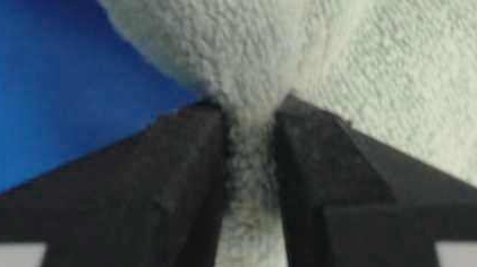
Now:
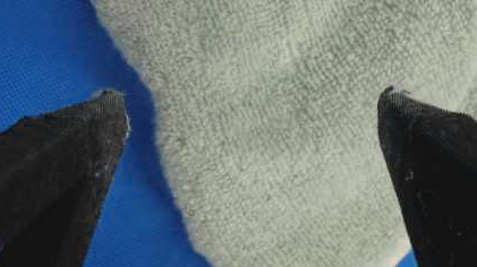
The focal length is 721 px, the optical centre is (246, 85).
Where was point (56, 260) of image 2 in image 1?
on the gripper
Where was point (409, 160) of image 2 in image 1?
on the gripper
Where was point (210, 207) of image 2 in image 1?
hidden
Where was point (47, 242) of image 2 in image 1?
on the gripper
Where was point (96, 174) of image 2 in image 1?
on the gripper
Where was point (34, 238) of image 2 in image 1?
on the gripper
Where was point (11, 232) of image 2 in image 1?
on the gripper
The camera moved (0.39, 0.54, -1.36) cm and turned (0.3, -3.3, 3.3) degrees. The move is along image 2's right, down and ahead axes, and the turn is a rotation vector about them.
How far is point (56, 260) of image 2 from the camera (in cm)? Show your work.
Same point in image 1: it moves with the camera, so can't triangulate
Depth ≈ 13.0 cm
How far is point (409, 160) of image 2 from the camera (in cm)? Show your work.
Same point in image 1: it moves with the camera, so can't triangulate
Depth ≈ 14.1 cm
